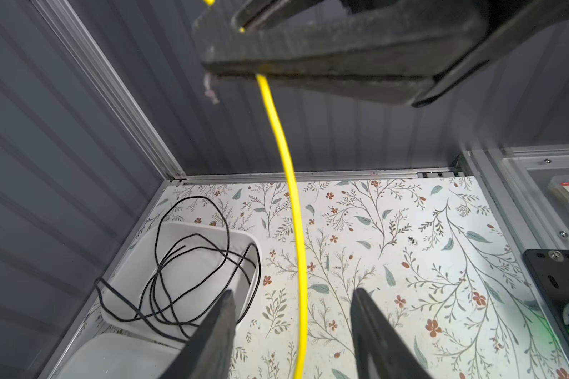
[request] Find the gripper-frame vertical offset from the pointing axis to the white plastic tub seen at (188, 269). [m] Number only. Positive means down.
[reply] 0.276
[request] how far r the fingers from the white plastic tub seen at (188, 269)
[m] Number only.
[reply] 0.424
